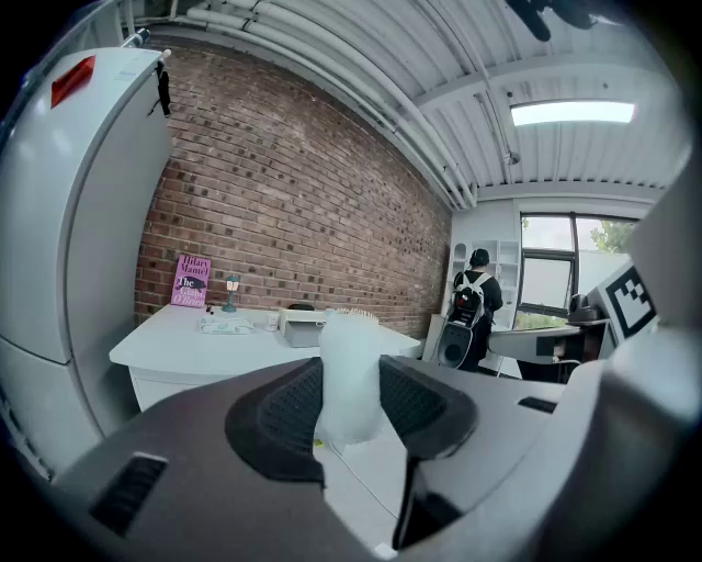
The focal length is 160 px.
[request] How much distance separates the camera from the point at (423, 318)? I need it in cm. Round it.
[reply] 221
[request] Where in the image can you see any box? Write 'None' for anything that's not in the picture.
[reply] (301, 325)
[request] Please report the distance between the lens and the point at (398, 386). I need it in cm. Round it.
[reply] 7
